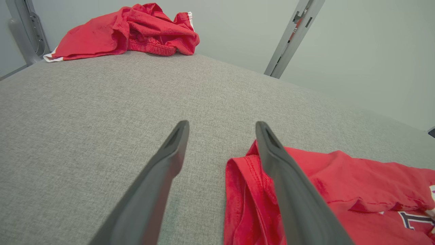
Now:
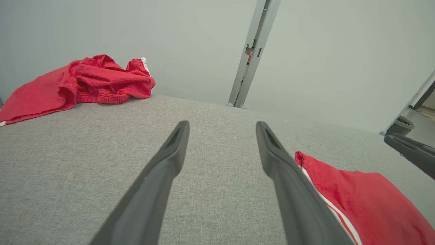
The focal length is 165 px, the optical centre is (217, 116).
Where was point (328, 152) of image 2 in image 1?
[374, 137]
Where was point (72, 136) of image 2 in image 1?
[126, 79]
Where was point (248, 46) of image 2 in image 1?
[298, 13]
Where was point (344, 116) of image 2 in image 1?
[386, 108]
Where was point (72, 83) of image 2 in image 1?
[125, 27]
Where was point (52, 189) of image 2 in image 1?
[112, 121]
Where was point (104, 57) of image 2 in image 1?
[154, 6]
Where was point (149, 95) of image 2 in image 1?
[192, 52]
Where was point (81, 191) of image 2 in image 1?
[139, 127]
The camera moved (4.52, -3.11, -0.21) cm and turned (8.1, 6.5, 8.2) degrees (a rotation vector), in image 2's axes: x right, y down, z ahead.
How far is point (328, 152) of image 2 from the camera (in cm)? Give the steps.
Match in image 1: (374, 137)
Lens distortion: too large to triangulate
Depth ≈ 35.2 cm
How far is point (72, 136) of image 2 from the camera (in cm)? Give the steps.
Match in image 1: (126, 79)
Lens distortion: too large to triangulate
Depth ≈ 24.1 cm
